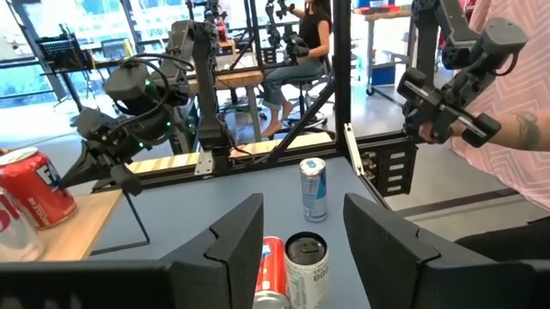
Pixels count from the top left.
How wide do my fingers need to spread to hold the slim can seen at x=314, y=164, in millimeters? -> 49 mm
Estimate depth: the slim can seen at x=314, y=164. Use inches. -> 21.9 in
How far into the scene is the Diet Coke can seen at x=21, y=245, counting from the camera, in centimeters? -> 35.7 cm
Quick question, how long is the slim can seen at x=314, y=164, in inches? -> 5.4 in
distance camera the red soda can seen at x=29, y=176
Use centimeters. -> 38.2 cm
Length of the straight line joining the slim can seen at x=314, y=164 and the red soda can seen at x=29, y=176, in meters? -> 0.452 m
